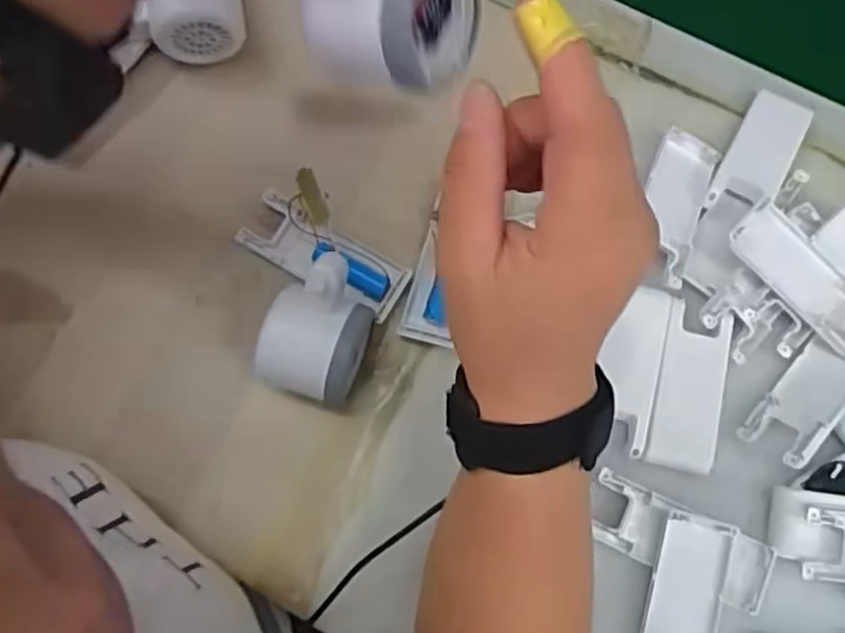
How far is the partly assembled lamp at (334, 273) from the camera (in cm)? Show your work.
Endpoints: (303, 168), (339, 407)
Real size ~ 14.0 cm
Size in the image = sqrt((339 - 303)**2 + (407 - 168)**2) = 242 px
Focal length ~ 740 px
Distance from the camera = focal length * real size / size in the image = 740 * 14.0 / 242 = 42.8 cm
